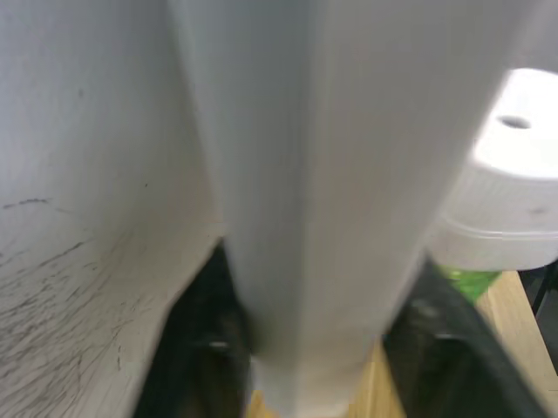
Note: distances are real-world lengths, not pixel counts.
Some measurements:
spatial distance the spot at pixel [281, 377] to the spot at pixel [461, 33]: 2.8 inches
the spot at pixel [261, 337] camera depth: 2.7 inches
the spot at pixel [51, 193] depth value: 2.8 inches
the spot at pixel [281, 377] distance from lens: 2.9 inches
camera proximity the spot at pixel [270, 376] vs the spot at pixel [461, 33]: the spot at pixel [461, 33]
